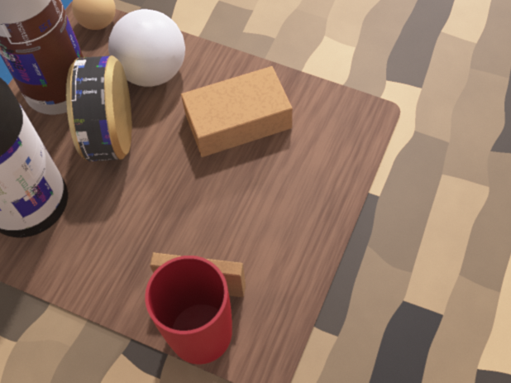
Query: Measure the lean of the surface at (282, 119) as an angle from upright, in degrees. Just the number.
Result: 0
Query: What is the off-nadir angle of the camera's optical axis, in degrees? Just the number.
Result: 28
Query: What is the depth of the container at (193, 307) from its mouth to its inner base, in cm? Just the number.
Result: 8.6
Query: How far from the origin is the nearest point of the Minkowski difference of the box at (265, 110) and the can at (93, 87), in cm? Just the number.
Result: 4.6
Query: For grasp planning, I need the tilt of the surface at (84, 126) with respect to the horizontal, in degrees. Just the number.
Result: 53
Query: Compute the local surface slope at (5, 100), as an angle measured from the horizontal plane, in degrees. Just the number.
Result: 61
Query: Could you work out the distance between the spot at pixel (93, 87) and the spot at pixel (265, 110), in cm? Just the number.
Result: 14.1
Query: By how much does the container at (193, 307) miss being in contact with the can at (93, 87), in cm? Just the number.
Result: 12.6
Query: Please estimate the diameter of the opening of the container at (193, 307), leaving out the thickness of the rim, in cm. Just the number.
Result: 4.9
